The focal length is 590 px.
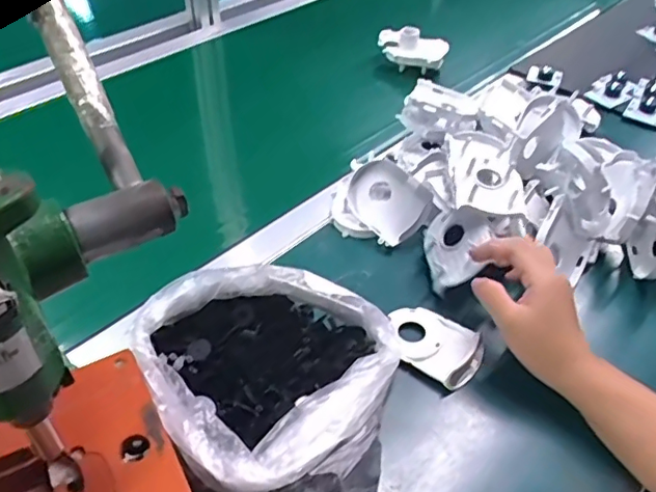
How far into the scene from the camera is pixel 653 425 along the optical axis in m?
0.401

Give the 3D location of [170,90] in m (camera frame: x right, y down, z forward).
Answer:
(-0.284, -0.280, 1.069)

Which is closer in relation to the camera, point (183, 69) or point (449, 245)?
point (449, 245)

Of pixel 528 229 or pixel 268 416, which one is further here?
pixel 528 229

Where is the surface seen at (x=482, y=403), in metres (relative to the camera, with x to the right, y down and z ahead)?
(0.121, 0.124, 0.465)

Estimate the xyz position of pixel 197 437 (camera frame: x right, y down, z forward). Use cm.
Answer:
(-8.2, 12.0, 37.2)

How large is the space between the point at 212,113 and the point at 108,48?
0.192 meters

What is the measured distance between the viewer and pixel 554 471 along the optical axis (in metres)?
0.411

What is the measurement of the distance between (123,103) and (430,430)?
2.940 ft

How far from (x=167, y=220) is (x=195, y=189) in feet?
3.041

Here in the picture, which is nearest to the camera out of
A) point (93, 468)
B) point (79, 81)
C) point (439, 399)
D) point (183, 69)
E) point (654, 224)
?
point (79, 81)

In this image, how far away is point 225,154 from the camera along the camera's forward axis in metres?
1.088

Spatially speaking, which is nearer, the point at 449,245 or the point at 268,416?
the point at 268,416

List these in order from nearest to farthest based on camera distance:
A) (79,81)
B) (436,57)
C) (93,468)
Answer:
(79,81) → (93,468) → (436,57)

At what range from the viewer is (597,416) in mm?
422

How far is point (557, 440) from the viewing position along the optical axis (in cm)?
42.9

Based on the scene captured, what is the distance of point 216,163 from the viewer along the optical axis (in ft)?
3.646

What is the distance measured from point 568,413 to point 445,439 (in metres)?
0.093

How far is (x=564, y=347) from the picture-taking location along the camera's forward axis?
0.429 m

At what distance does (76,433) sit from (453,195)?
353 millimetres

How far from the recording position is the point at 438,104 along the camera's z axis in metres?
0.665

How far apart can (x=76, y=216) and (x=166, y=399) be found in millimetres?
176

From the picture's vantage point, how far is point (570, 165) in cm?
53.5
